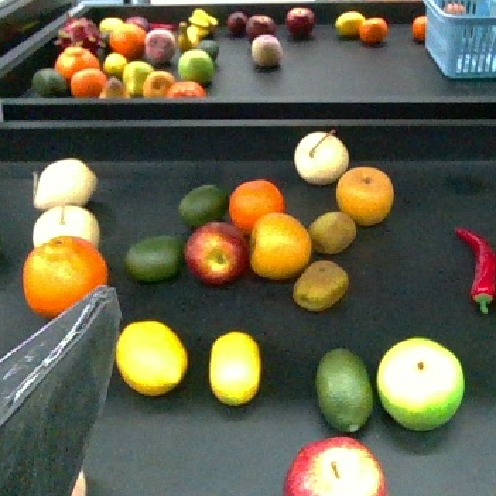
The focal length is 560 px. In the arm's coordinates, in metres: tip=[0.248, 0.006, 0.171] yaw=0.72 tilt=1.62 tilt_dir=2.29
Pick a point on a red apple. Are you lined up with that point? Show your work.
Red apple: pixel (335, 482)
Going straight down, the gripper lands: below the image
Gap right in the image ≈ 0.002 m
Gap up in the image ≈ 0.206 m
Image right, in the arm's axes = (cos(yaw), sin(yaw)) = (cos(0.72), sin(0.72)) = (0.752, 0.659)
Image up, in the arm's axes = (-sin(yaw), cos(yaw)) = (-0.659, 0.752)
Move = gap right * image right + gap up * image up = 0.002 * (0.752, 0.659) + 0.206 * (-0.659, 0.752) = (-0.134, 0.156) m
Target = tip + move = (0.248, 0.006) + (-0.134, 0.156) = (0.114, 0.162) m
Length of the move = sqrt((-0.134)^2 + 0.156^2) = 0.206 m
Lined up (within 0.02 m)? 0.206 >= 0.02, so no
